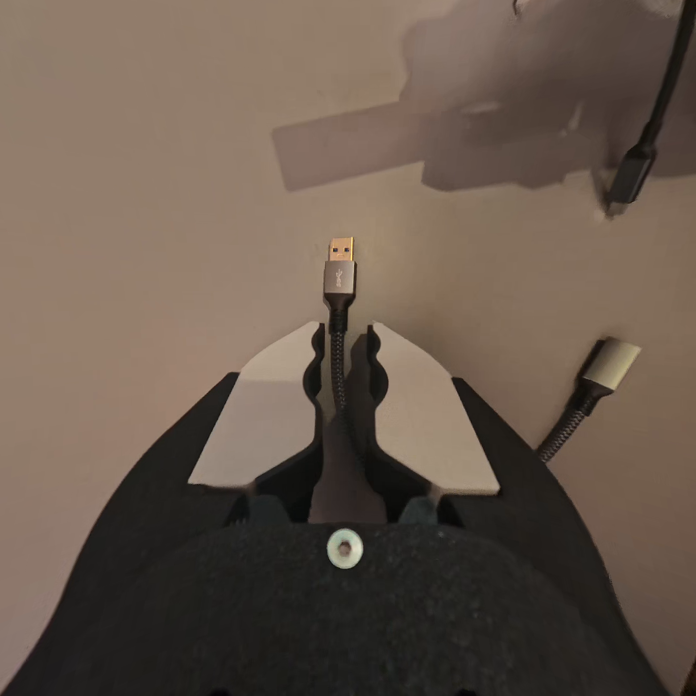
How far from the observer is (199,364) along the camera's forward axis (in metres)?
0.15

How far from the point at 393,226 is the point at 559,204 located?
100 mm

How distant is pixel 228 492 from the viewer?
6.2 centimetres

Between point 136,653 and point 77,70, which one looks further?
point 77,70

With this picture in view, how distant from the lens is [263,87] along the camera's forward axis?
15.1 cm

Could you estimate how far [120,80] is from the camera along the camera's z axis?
14.4 centimetres

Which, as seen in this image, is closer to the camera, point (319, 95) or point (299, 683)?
point (299, 683)

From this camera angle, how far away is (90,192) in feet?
0.47

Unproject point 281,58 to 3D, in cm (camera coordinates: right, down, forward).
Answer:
(-3.4, -15.1, 15.2)

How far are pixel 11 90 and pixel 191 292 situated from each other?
4.87 inches

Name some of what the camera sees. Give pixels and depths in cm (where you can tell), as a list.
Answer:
- braided USB cable (339, 376)
- lead (629, 177): 16.0 cm

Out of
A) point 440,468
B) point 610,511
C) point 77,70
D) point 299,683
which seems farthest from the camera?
point 610,511

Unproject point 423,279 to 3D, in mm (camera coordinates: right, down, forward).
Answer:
(42, -38, 162)

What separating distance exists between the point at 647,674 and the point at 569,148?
0.738 ft

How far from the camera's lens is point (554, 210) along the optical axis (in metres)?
0.17

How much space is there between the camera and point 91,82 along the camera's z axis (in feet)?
0.47

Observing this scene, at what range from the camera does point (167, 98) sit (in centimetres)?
14.6

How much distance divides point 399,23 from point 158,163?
149 mm
